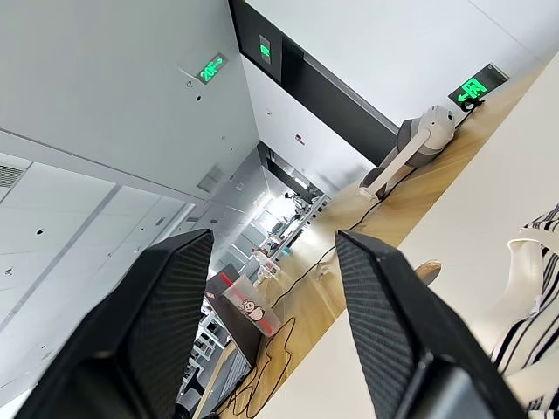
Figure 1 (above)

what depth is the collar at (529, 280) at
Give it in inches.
7.7
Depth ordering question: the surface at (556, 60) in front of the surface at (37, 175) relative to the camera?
Yes.
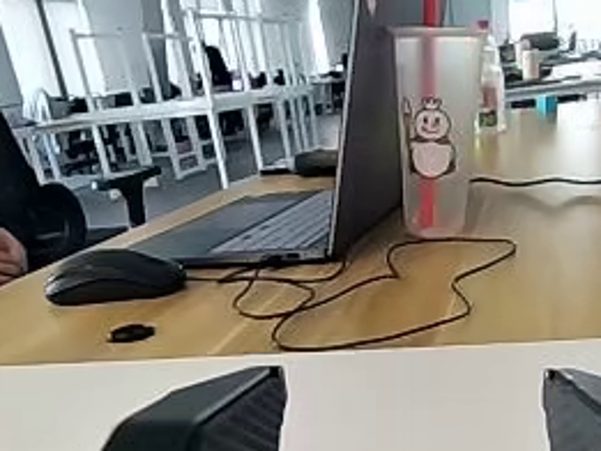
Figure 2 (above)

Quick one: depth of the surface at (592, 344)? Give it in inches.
13.3
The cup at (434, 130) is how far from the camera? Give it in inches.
22.9
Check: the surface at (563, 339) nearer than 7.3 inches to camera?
No.
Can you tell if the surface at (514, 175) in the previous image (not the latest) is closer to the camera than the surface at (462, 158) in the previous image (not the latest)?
Yes.
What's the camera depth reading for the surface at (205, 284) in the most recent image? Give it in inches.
23.7
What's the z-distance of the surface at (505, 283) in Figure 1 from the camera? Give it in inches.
8.6
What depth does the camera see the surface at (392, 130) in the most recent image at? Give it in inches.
25.2
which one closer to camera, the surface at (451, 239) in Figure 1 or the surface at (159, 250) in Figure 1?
surface at (159, 250) in Figure 1
